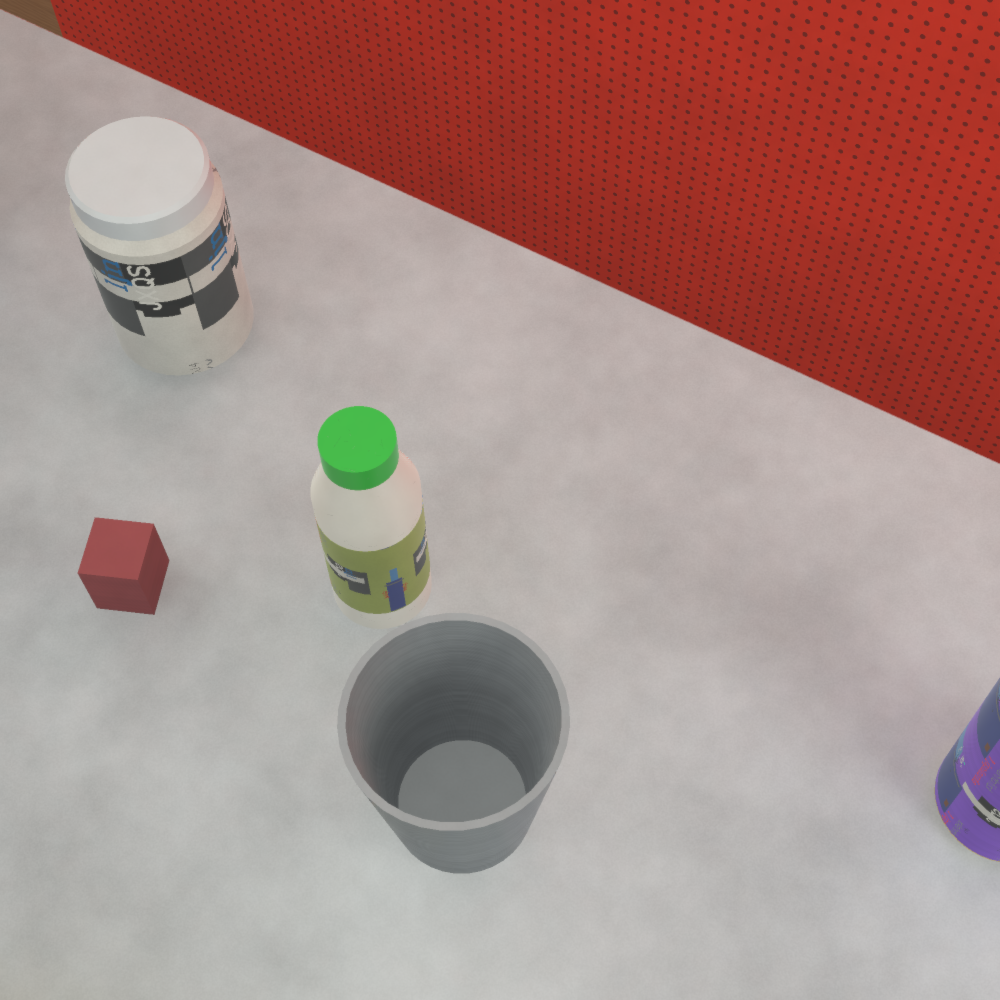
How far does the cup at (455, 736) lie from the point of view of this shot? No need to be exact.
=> 62 centimetres.
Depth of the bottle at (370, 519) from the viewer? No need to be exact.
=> 58 centimetres.
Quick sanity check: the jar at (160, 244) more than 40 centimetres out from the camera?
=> Yes.
